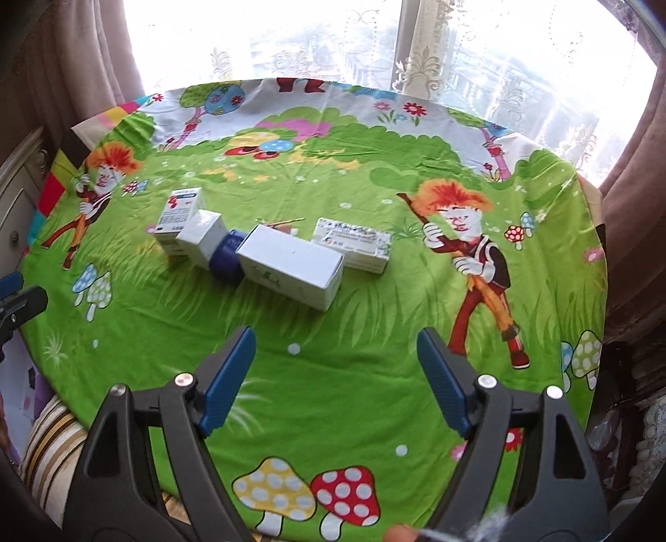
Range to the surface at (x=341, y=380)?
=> ~18.6 cm
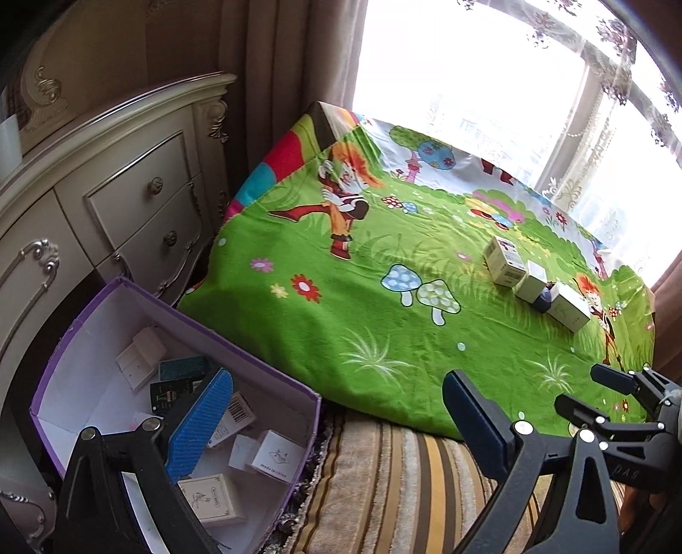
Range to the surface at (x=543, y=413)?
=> ~21.4 cm
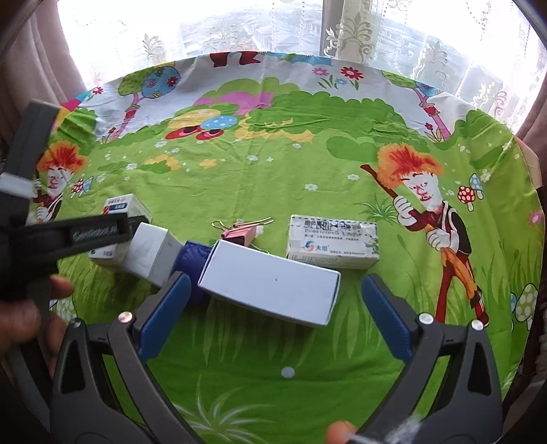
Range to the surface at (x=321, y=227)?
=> ~15.9 cm
